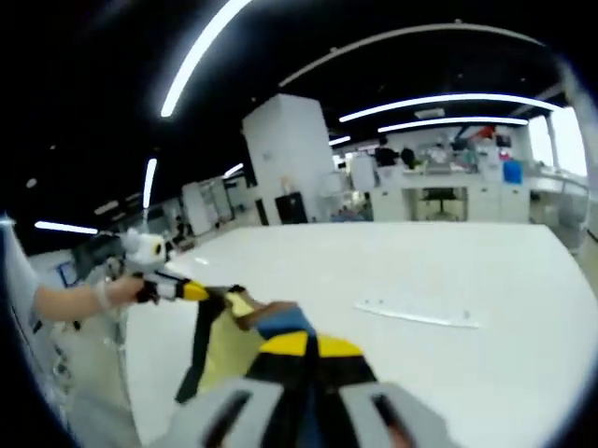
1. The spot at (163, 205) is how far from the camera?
4650 mm
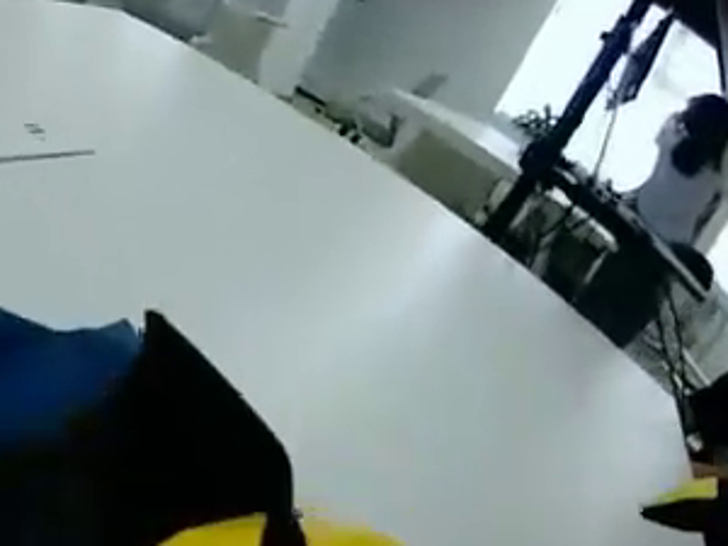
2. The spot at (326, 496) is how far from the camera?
189 mm
